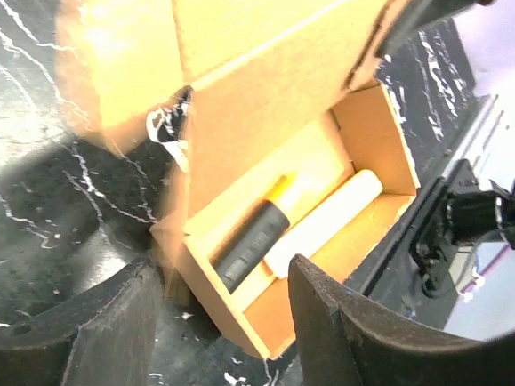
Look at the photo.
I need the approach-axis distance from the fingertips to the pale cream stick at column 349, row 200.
12.3 cm

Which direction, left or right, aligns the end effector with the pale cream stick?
right

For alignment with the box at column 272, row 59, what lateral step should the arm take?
1.7 cm right

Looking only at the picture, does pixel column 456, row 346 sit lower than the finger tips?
yes

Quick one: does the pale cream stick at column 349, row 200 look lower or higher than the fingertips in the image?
higher

